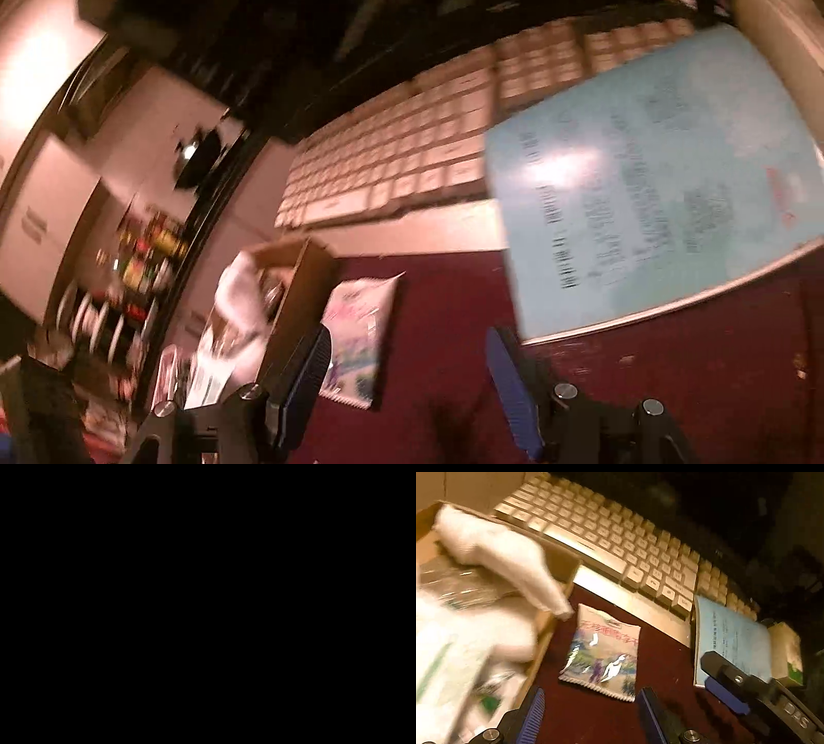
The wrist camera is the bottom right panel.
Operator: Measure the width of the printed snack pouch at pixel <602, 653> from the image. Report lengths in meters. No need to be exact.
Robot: 0.06 m
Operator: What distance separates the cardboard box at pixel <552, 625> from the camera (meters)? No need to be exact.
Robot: 0.17 m
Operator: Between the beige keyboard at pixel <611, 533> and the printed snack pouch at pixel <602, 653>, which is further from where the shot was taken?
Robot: The beige keyboard
